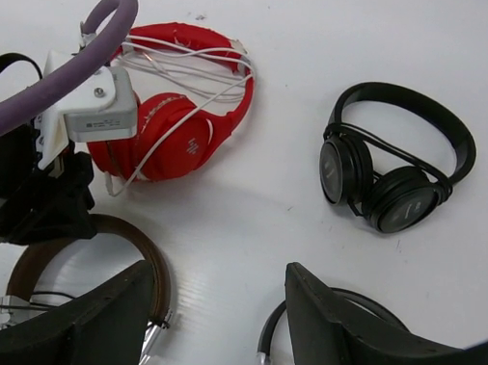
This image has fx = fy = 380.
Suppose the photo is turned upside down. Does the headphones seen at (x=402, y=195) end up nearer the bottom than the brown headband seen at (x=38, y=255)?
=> Yes.
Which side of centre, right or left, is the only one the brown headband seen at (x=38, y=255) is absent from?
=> Right.
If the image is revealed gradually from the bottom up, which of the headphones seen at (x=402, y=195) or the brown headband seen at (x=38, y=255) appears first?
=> The brown headband.
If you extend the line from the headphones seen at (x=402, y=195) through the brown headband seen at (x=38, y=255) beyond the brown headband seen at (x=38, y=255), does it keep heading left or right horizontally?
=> Left.
